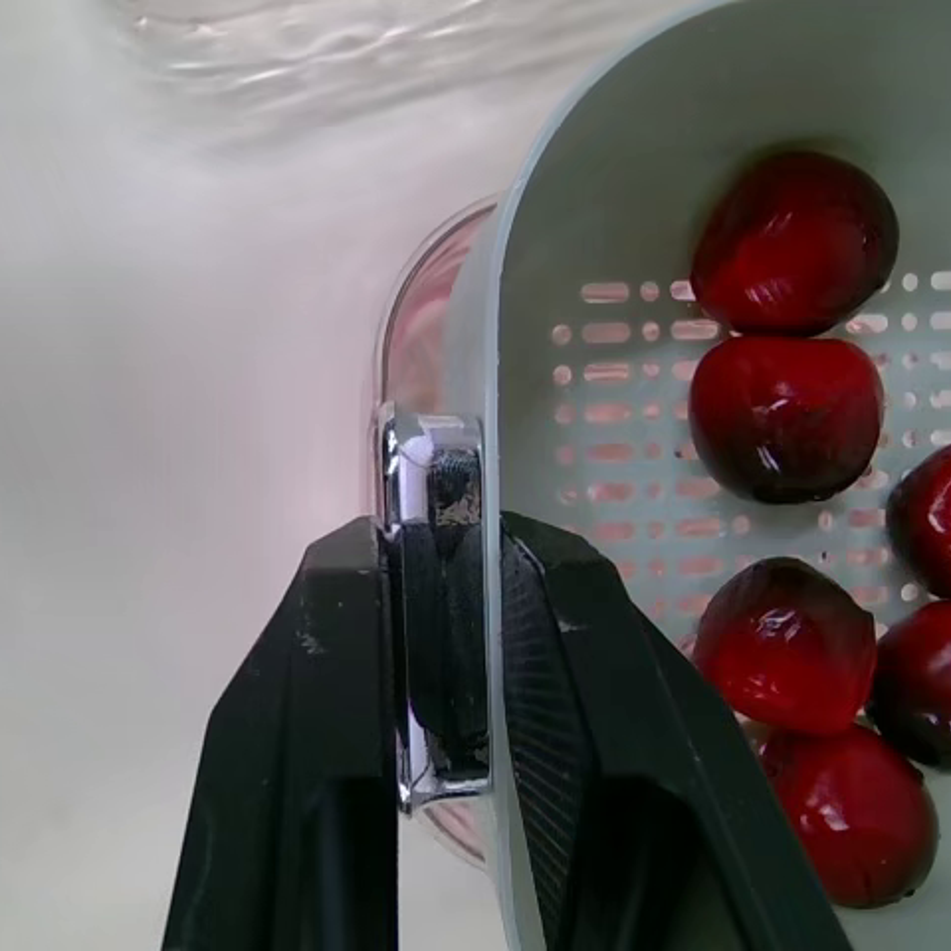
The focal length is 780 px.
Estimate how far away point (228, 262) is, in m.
0.233
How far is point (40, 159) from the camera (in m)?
0.228
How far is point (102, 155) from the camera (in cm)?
22.9
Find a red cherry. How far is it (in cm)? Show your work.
Pixel: (799, 246)
Edge pixels: (716, 209), (877, 290)
Span in the image = √((877 - 716)² + (290 - 209)²) = 180 px
Physical span ≈ 3.0 cm
Depth = focal length · physical span / span in the image = 780 · 3.0 / 180 = 13.0 cm
